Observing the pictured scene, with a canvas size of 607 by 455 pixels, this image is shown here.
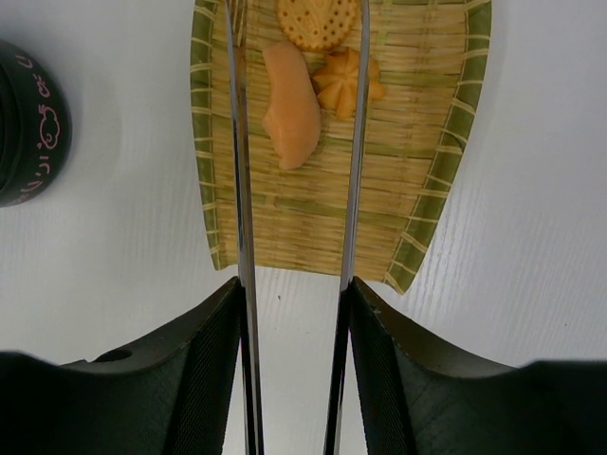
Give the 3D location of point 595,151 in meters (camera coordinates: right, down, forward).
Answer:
(0.189, -0.051, 0.238)

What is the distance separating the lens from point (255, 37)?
229 millimetres

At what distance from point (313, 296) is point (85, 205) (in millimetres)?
182

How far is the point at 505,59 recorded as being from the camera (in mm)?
233

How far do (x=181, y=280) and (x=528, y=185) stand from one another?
25.3 cm

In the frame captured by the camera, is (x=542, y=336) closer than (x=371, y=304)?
No

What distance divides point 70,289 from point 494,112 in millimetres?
333

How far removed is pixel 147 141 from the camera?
0.262 meters

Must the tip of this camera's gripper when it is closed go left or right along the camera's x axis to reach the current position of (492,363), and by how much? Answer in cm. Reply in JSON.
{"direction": "right", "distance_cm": 4.1}

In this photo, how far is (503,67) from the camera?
9.21 inches

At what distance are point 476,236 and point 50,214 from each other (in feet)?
1.022

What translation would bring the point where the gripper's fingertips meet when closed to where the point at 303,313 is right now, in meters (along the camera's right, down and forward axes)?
(0.003, 0.041, 0.125)

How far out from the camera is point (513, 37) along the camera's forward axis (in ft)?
0.756

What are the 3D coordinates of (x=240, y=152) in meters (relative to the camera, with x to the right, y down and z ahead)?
(-0.040, -0.050, 0.237)

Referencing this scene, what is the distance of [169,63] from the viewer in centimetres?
25.2

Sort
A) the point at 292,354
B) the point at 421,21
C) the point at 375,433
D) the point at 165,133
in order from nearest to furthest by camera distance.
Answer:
the point at 375,433 < the point at 421,21 < the point at 165,133 < the point at 292,354

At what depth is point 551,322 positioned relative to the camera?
259 millimetres

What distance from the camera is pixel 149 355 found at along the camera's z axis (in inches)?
2.85

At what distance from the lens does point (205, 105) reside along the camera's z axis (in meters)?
0.223

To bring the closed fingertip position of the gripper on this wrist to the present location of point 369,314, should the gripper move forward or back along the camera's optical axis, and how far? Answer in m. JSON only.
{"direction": "back", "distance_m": 0.046}

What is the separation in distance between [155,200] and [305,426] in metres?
0.208

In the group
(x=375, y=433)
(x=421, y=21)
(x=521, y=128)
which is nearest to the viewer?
(x=375, y=433)

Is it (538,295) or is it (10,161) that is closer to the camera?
(10,161)

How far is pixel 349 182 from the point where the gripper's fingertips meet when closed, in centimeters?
10.9

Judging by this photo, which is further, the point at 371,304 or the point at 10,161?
the point at 10,161

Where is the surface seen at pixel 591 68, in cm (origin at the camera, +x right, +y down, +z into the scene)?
(18.0, -10.1, 23.0)

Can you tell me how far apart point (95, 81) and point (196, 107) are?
9.6 centimetres
